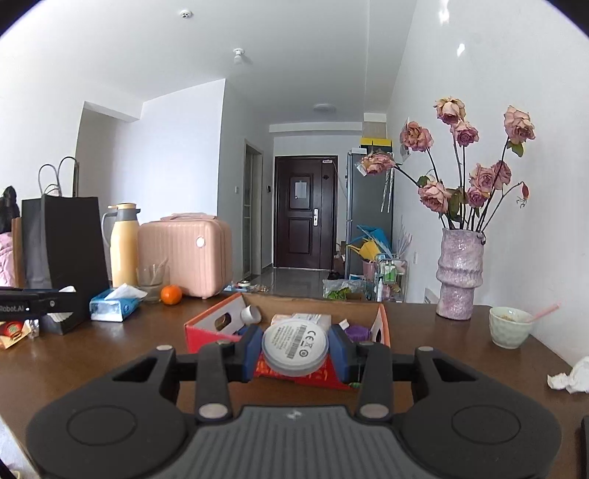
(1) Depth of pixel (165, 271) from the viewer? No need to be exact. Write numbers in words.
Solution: seventy-six centimetres
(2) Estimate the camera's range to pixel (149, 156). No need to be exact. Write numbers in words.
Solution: two hundred ninety-four centimetres
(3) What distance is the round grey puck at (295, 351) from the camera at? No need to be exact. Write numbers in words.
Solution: thirteen centimetres
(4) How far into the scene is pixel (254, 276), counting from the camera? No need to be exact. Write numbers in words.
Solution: four hundred thirty-six centimetres
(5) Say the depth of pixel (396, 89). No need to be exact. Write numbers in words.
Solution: two hundred thirty-two centimetres
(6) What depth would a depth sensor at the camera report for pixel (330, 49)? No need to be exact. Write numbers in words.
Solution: one hundred ninety-eight centimetres
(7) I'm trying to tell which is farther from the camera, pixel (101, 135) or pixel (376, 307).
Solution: pixel (101, 135)
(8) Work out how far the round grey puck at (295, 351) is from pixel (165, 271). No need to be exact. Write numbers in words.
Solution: seventy-five centimetres
